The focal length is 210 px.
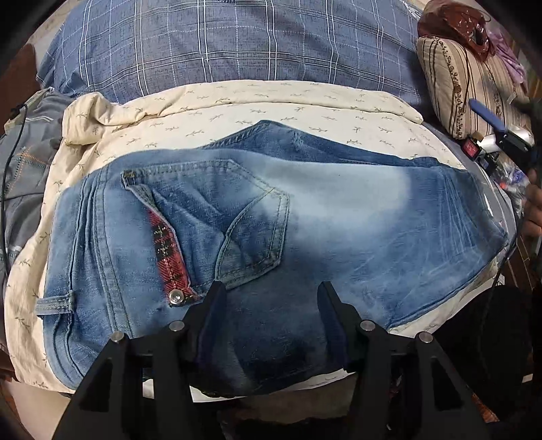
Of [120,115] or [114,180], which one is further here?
[120,115]

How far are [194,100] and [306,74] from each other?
266mm

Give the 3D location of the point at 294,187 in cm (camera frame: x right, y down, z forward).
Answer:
(2.0, -3.7, 16.7)

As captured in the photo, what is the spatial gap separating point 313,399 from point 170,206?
0.505m

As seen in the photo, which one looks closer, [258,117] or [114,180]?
[114,180]

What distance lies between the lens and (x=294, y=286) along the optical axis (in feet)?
0.440

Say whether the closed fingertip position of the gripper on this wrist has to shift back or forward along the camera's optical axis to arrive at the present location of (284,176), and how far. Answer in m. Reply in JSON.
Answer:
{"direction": "forward", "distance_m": 0.040}

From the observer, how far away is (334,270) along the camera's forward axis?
0.469 ft

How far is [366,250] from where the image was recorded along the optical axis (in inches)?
5.97

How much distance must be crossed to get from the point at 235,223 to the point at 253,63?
419 millimetres

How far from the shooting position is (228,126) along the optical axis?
26.4cm

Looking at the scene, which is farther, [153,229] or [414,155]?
[414,155]

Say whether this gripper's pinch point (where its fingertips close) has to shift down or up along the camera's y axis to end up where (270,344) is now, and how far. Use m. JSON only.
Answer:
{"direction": "down", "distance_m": 0.033}

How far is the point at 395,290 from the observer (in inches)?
5.45

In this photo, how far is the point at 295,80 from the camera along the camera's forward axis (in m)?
0.388

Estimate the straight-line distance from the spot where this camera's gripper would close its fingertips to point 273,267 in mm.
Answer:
15

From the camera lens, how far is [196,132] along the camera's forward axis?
257 millimetres

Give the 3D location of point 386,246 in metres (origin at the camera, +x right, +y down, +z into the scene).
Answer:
(0.097, 0.012, 0.154)

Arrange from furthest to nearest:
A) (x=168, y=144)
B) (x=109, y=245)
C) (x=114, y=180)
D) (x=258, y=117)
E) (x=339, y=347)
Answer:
(x=258, y=117) → (x=168, y=144) → (x=114, y=180) → (x=109, y=245) → (x=339, y=347)

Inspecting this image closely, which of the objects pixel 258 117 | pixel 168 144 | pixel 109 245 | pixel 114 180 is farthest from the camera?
pixel 258 117

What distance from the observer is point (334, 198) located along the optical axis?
166 millimetres

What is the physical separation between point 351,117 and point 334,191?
0.234 m

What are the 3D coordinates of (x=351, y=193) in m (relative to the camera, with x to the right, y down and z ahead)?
(0.071, -0.034, 0.169)

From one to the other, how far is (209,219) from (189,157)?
0.222 ft

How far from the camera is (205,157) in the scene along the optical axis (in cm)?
16.8

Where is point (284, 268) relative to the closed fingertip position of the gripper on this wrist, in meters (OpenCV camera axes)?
(0.010, -0.010, 0.010)

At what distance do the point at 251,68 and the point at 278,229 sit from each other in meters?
0.417
